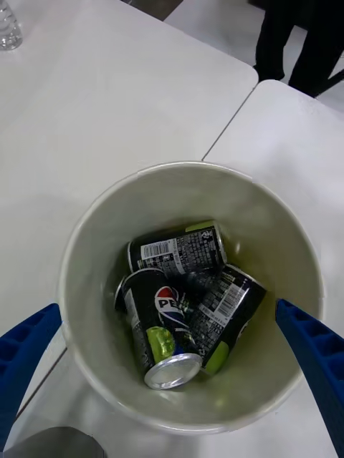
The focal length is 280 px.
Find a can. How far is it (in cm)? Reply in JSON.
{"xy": [167, 352], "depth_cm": 22.6}
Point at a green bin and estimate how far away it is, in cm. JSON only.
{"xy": [87, 235], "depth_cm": 23.7}
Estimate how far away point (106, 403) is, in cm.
38.6
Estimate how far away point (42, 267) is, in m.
0.440
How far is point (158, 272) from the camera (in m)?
0.296
